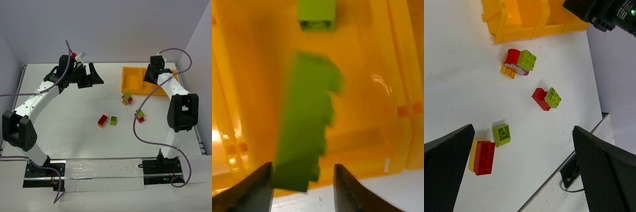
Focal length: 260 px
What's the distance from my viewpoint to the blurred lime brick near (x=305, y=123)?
13.6 cm

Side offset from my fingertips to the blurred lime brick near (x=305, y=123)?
Right by 0.2 cm

